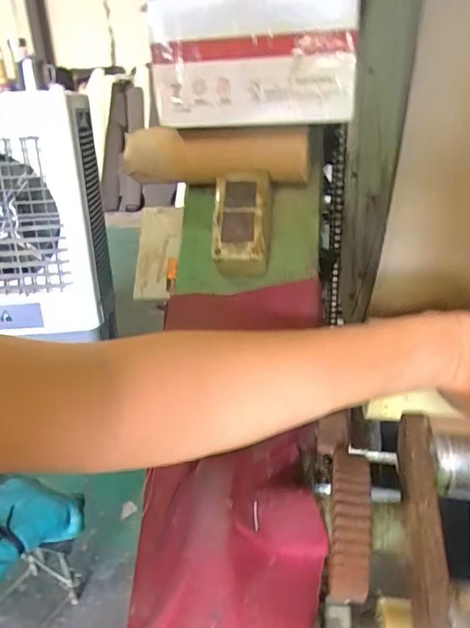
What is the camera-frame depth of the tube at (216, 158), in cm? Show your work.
Opposite edges: (122, 155), (310, 155)
Real size parallel to the image plane ≈ 15.4 cm
Size in the image = 310 − 122 = 188 px
Focal length ≈ 490 px
Distance = focal length × real size ÷ size in the image = 490 × 15.4 ÷ 188 = 40.1 cm
